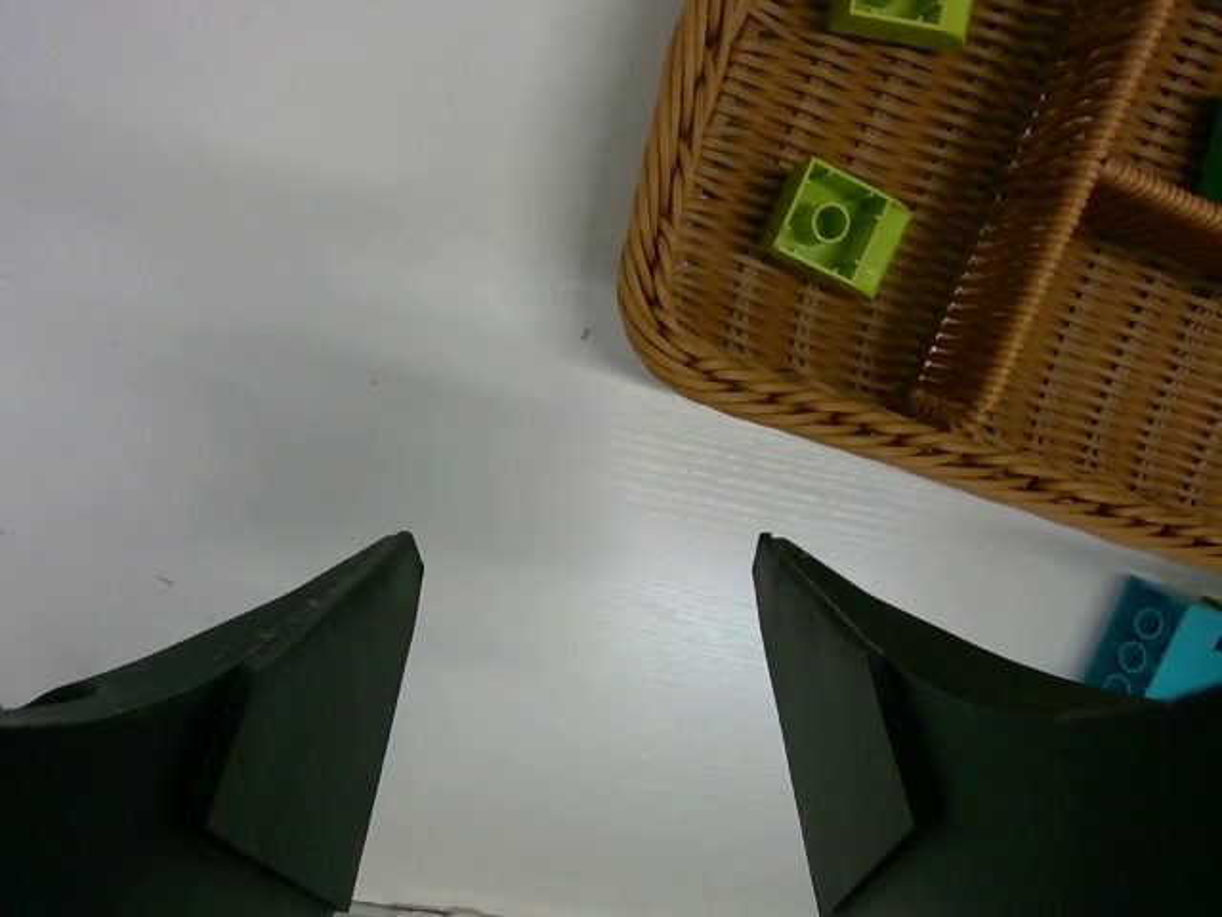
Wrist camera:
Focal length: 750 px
In terms of width, is the green brick @ (x=833, y=228) larger than 10 centimeters?
a. No
b. Yes
=> a
In the wrist camera's frame, what's the left/right, up/down and forward/back translation from the green brick @ (x=833, y=228) to the tray @ (x=766, y=94)?
a. 2 centimeters right, 5 centimeters down, 1 centimeter forward
b. 2 centimeters right, 5 centimeters up, 1 centimeter forward
c. 2 centimeters left, 5 centimeters down, 1 centimeter forward
d. 2 centimeters left, 5 centimeters up, 1 centimeter forward
=> d
